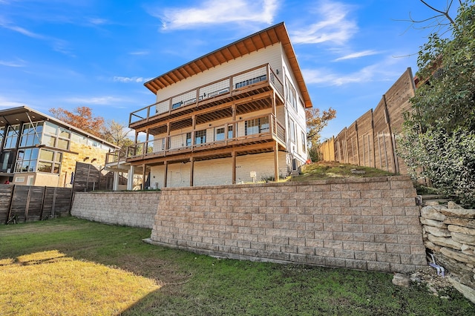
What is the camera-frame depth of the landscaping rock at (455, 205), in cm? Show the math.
Edge pixels: (447, 206), (463, 207)
Actual span parallel to the image plane ≈ 28.3 cm
Span in the image = sqrt((463 - 447)^2 + (207 - 206)^2) = 16 px
Focal length ≈ 200 px
Distance from the camera = focal length * actual span / span in the image = 200 * 28.3 / 16 = 353.8 cm
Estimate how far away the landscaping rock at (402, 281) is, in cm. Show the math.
Edge pixels: (391, 279), (410, 282)
Actual span parallel to the image plane ≈ 34.0 cm
Span in the image = sqrt((410 - 391)^2 + (282 - 279)^2) = 19 px
Distance from the camera = focal length * actual span / span in the image = 200 * 34.0 / 19 = 357.9 cm
